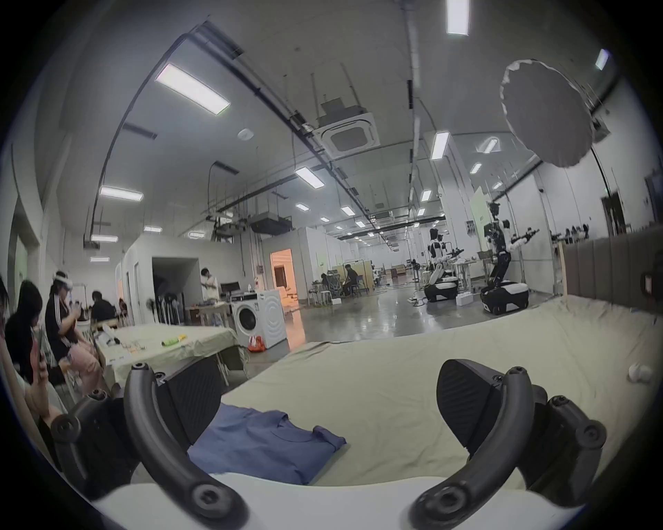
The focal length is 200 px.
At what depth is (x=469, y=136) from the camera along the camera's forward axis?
5088 mm

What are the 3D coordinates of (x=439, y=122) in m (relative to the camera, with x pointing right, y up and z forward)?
(3.524, 4.696, 4.623)

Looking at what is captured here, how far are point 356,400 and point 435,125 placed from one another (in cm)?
742.5

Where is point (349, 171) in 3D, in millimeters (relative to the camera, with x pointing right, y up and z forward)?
(785, 4007, 7658)

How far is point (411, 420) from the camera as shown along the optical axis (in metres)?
0.388

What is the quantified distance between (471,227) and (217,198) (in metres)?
9.775

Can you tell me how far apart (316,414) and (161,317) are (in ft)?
20.201

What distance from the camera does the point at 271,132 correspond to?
4.633 m

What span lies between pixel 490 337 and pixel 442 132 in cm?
429.3

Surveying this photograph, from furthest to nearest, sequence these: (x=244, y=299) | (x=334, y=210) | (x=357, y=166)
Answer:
(x=334, y=210), (x=357, y=166), (x=244, y=299)

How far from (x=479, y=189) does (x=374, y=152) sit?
179.37 inches

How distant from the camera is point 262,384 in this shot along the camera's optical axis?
0.727 m

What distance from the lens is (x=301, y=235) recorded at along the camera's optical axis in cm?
781.4

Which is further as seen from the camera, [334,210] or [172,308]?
[334,210]

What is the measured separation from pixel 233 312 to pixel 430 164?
7.381m

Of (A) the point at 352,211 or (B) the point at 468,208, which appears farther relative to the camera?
(A) the point at 352,211

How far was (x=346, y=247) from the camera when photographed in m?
8.561

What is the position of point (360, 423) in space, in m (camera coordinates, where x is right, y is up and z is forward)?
(0.081, -0.437, 0.423)

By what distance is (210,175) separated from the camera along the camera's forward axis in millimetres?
5775

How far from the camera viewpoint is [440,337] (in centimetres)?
92.9

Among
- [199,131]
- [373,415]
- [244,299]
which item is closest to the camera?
[373,415]

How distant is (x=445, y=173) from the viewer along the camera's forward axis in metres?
5.423

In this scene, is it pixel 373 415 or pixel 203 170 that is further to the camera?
pixel 203 170
